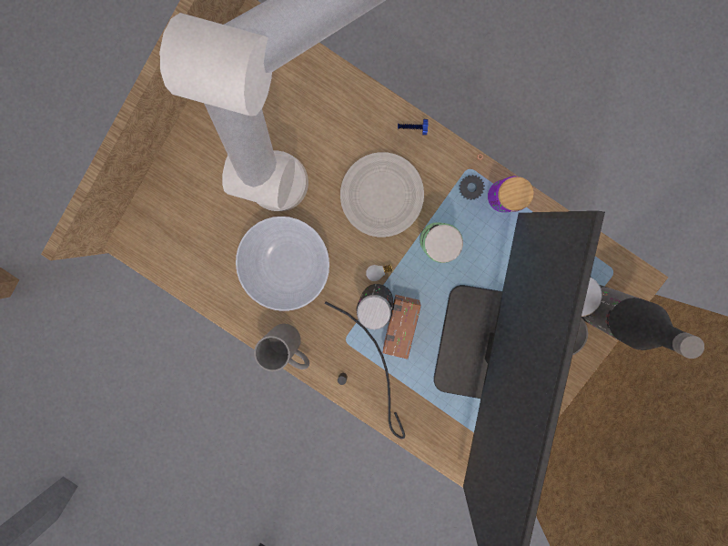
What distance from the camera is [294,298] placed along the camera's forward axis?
2.989 ft

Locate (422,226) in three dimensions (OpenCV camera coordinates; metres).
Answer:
(0.114, -0.091, 0.902)

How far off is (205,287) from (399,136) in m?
0.49

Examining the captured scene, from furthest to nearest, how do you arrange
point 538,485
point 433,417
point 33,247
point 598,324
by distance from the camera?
point 33,247 > point 433,417 > point 598,324 > point 538,485

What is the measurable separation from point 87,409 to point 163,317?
20.30 inches

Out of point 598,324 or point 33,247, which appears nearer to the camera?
point 598,324

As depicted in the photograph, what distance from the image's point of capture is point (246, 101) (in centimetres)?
50.0

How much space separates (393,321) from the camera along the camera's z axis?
86.9 cm

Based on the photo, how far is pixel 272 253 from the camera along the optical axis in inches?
36.40

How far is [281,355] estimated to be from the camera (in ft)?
3.09

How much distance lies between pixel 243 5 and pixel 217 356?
1.31m

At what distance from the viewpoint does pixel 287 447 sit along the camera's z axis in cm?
184.8

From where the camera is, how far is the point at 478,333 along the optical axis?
0.91 metres

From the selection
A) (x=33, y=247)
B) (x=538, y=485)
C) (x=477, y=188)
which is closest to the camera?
(x=538, y=485)

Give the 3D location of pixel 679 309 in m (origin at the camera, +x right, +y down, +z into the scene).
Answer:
(0.726, 0.085, 1.069)

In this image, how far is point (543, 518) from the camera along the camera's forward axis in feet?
3.48

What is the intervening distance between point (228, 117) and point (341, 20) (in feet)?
0.60

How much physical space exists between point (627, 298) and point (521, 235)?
194 mm

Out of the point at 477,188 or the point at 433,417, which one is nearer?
the point at 477,188

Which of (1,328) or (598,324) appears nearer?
(598,324)

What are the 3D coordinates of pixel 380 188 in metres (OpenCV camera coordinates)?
(0.032, -0.162, 0.895)

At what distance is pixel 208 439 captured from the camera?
6.126 feet

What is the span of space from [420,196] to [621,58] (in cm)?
120.5
